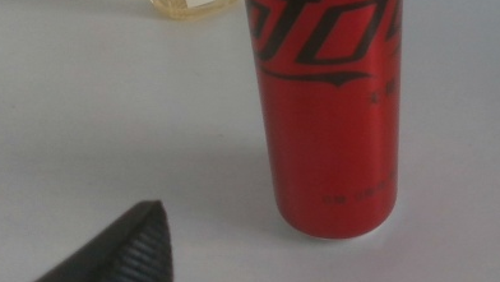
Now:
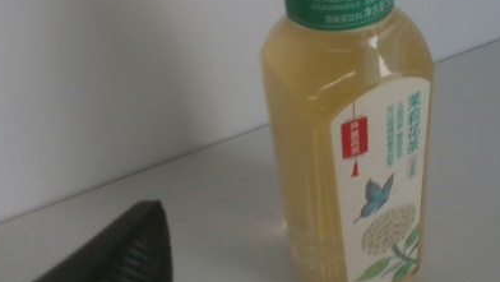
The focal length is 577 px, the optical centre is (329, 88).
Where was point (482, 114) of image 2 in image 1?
out of view
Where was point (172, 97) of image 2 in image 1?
out of view
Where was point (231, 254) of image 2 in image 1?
[107, 6]
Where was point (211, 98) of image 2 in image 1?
out of view
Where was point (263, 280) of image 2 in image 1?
[130, 15]
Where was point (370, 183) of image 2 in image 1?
out of view
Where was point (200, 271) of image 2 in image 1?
[85, 15]
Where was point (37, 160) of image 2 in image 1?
out of view
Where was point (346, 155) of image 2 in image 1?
out of view
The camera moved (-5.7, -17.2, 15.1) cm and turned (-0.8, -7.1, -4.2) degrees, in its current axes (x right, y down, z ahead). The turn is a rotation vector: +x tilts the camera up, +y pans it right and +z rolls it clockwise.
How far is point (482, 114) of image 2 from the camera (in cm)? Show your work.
In image 1: out of view, so can't triangulate
Estimated depth ≈ 39.7 cm
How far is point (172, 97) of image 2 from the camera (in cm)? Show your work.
In image 1: out of view, so can't triangulate
Estimated depth ≈ 36.2 cm
